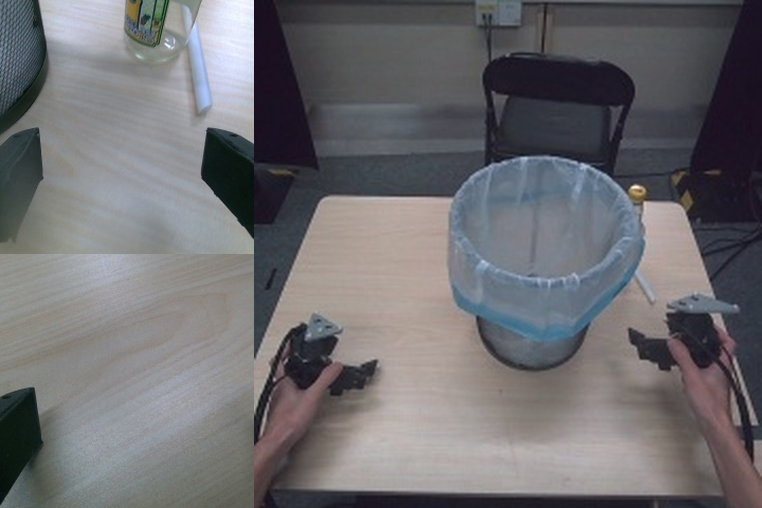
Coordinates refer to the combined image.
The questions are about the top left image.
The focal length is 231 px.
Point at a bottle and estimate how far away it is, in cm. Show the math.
Location: (156, 32)
Opposite edges: (125, 31), (190, 31)
Span in the image = 190 - 125 = 65 px
Physical span ≈ 5.7 cm
Depth = focal length · physical span / span in the image = 231 · 5.7 / 65 = 20.3 cm
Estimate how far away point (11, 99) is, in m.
0.177
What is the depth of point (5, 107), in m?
0.177
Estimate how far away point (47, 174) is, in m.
0.163
